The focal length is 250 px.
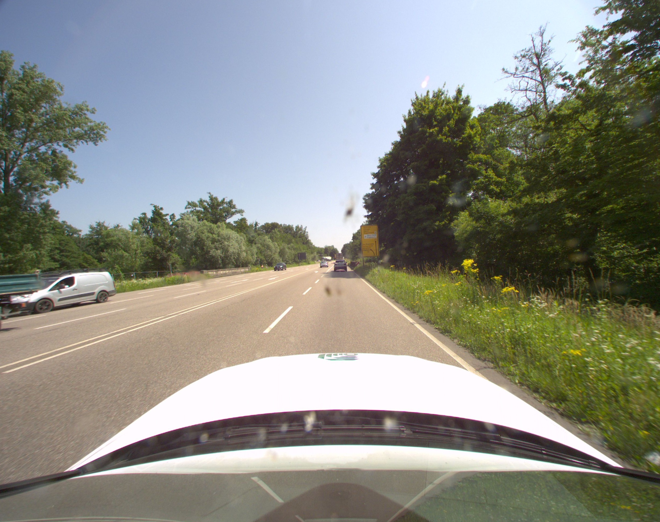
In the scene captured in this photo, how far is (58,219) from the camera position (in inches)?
1697

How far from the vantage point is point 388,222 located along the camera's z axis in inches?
1134

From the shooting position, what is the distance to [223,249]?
5607cm

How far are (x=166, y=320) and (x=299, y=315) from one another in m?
3.75

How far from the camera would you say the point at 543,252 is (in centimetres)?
1579

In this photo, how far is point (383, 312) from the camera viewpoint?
7315 millimetres

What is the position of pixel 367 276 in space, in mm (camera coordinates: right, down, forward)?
(2547, 1264, 18907)

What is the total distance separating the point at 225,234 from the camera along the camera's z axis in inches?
2253

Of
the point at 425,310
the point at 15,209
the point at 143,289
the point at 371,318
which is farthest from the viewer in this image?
the point at 15,209

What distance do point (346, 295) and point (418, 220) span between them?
566 inches

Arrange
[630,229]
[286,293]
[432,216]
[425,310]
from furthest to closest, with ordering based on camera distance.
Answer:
1. [432,216]
2. [286,293]
3. [630,229]
4. [425,310]

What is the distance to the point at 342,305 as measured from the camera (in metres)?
8.33

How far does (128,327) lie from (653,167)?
18.5 m

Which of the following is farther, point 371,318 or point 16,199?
point 16,199

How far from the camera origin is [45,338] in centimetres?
598

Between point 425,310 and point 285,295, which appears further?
point 285,295

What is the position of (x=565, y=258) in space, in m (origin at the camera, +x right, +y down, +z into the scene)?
(13.02, -0.08, 13.91)

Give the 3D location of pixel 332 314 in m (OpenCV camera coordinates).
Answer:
(-0.07, 1.56, 7.17)

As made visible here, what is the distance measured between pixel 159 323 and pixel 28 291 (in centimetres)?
483

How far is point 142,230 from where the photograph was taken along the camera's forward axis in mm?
38343

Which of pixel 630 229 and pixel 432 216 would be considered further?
pixel 432 216

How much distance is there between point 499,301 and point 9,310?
44.6 feet

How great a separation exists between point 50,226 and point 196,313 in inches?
2079
